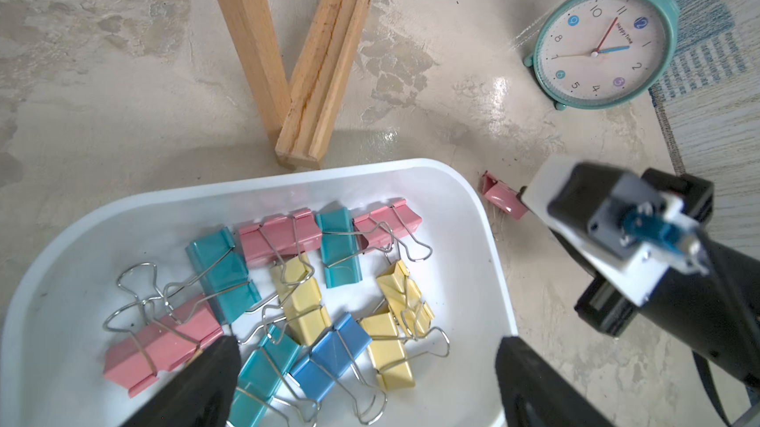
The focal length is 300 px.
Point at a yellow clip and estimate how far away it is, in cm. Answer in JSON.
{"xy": [399, 287], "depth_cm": 21.9}
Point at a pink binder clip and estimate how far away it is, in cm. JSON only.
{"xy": [287, 236], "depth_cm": 19.6}
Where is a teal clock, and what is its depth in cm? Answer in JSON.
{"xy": [607, 40], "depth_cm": 30.8}
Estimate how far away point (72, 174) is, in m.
0.17
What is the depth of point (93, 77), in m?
0.19
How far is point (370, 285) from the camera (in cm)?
22.8
